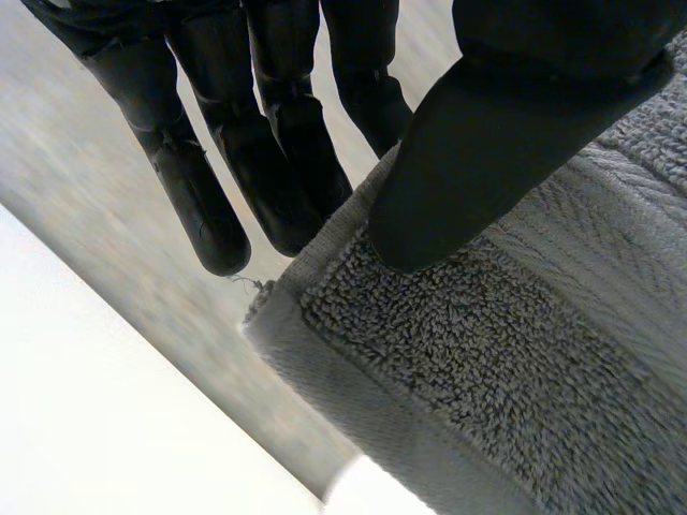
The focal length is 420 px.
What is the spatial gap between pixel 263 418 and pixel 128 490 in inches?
8.70

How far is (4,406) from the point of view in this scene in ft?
1.766

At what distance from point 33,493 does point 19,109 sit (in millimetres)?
551

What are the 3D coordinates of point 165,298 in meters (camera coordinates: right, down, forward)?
(-0.293, 0.062, 0.688)

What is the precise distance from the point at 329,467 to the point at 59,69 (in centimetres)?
78.1

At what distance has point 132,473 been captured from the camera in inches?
22.57

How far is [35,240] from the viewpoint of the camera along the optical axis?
66.2 cm

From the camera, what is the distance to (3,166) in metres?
0.653

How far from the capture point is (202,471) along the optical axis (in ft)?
2.040

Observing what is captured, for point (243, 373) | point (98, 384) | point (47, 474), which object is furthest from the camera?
point (243, 373)

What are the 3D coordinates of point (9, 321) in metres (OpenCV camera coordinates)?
(-0.471, 0.085, 0.587)

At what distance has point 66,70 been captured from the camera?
647 millimetres

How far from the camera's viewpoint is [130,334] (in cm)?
67.6

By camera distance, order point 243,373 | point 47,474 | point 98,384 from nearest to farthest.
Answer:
1. point 47,474
2. point 98,384
3. point 243,373

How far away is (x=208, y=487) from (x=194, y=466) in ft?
0.121

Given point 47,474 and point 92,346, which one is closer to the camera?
point 47,474

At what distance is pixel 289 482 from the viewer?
688 mm

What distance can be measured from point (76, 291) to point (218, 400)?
28.7 centimetres

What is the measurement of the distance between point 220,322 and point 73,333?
0.214m

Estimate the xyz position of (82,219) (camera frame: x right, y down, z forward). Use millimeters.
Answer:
(-419, -67, 668)

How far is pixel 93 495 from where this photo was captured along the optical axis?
545 millimetres

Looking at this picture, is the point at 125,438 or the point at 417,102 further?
the point at 417,102
